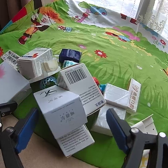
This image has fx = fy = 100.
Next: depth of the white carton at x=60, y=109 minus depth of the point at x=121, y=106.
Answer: -0.060 m
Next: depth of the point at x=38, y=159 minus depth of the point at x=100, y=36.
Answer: -0.251 m
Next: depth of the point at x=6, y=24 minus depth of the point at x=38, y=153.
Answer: 0.313 m
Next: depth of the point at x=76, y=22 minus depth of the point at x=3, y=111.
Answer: 0.314 m
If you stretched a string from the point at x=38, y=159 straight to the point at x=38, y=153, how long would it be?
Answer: 0.011 m
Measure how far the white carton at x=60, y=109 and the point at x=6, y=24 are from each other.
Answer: 0.688 m
